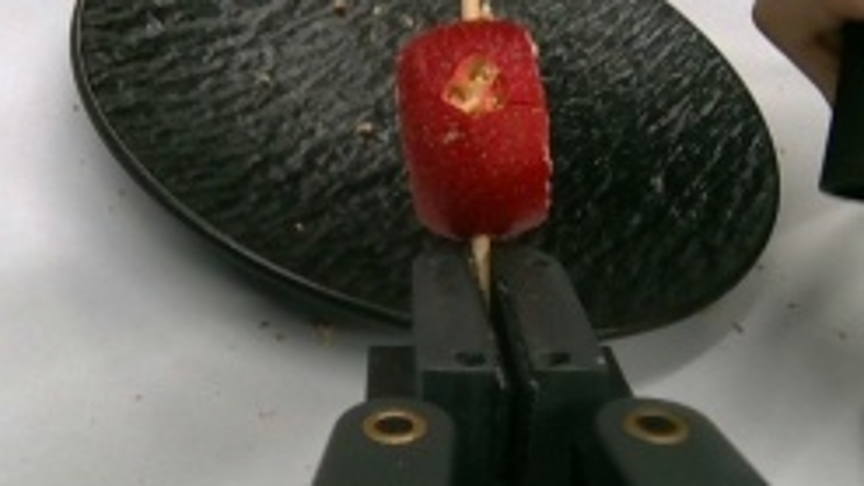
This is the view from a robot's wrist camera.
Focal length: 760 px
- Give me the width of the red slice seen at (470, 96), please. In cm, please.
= 1.8
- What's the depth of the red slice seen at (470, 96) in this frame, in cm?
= 8.9
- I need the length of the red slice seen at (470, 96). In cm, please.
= 2.7
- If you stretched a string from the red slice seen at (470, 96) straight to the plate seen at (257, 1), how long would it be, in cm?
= 17.1
